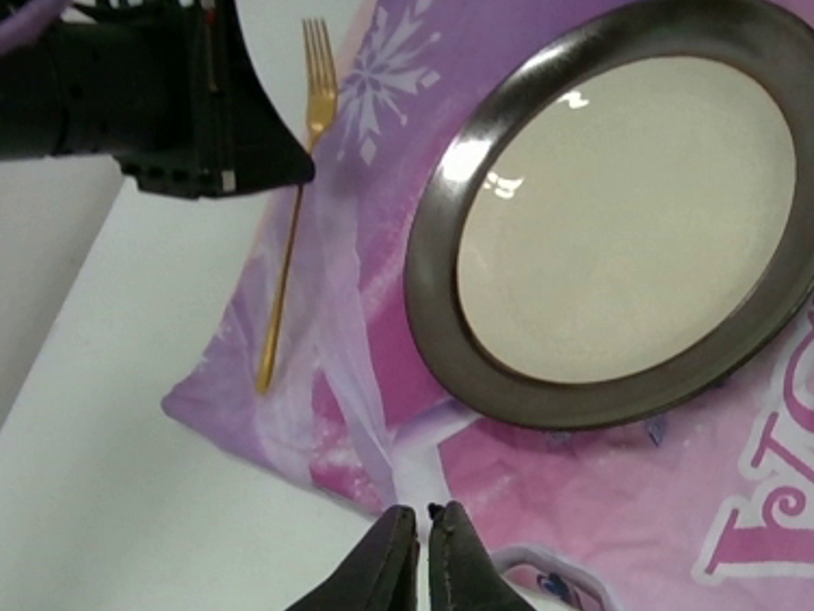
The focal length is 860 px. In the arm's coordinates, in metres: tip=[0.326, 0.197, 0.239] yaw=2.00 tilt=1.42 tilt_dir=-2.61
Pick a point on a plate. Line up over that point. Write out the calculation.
Plate: at (631, 219)
Going straight down, the gripper lands at: (424, 522)
Gap right in the image ≈ -0.022 m (measured in the arm's xy plane; from this camera angle, the point appears right of the landing spot)
Gap up in the image ≈ 0.216 m
Image right, in the arm's axes = (cos(yaw), sin(yaw)) = (cos(2.00), sin(2.00)) = (-0.416, 0.909)
Image up, in the arm's axes = (-sin(yaw), cos(yaw)) = (-0.909, -0.416)
Move = gap right * image right + gap up * image up = -0.022 * (-0.416, 0.909) + 0.216 * (-0.909, -0.416) = (-0.187, -0.110) m
Goal = tip + move = (0.326, 0.197) + (-0.187, -0.110) = (0.139, 0.087) m
Distance to move = sqrt((-0.187)^2 + (-0.110)^2) = 0.217 m
Already lined up (within 0.02 m)? 0.217 >= 0.02, so no
